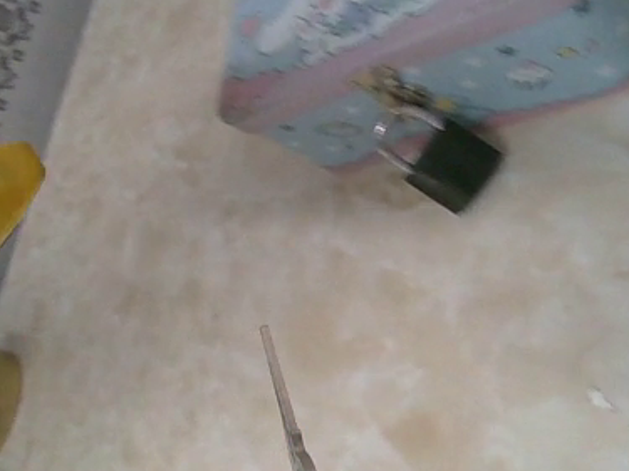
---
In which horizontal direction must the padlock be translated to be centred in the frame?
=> left
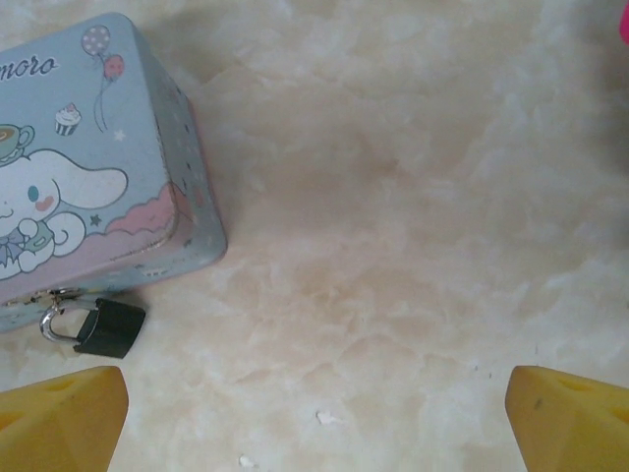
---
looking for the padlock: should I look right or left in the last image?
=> left
